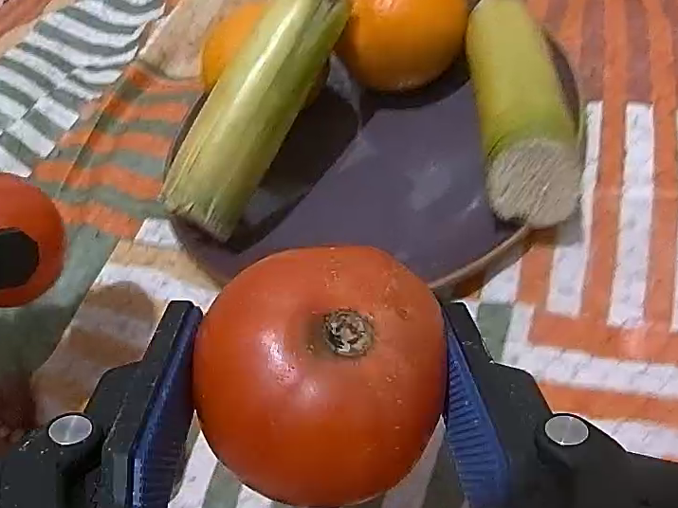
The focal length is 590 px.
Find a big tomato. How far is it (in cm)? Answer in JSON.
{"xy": [320, 351], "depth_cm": 9.1}
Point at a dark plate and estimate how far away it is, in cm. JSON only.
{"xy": [384, 171], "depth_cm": 24.9}
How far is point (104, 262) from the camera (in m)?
0.264
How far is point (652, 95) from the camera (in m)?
0.229
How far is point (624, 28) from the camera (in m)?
0.257
